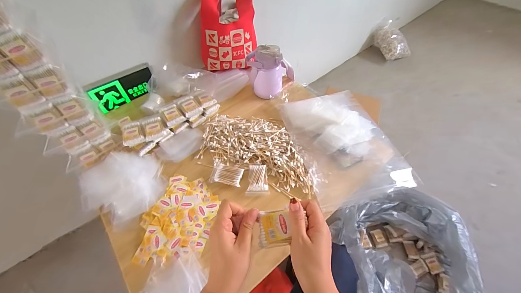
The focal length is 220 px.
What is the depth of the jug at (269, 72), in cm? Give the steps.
Endpoints: (252, 51), (279, 92)
Real span ≈ 17.6 cm
Span in the image = √((279 - 252)² + (92 - 51)²) = 49 px
Distance = focal length × real span / span in the image = 220 × 17.6 / 49 = 79.0 cm
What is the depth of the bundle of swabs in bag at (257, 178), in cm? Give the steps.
Endpoints: (257, 164), (257, 195)
Real span ≈ 8.8 cm
Span in the image = 195 - 164 = 31 px
Distance = focal length × real span / span in the image = 220 × 8.8 / 31 = 62.5 cm
